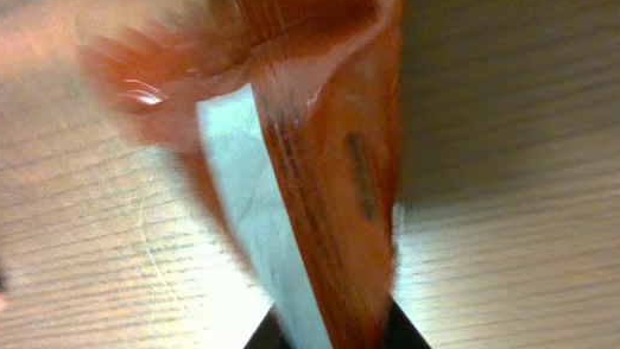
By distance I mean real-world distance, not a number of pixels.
d(the spot at pixel (221, 287), the spot at pixel (539, 259)):
3.6 inches.
the spot at pixel (455, 335) vs the spot at pixel (436, 8) farther:
The spot at pixel (455, 335).
real distance the spot at pixel (144, 249) to the spot at pixel (436, 8):
4.0 inches.
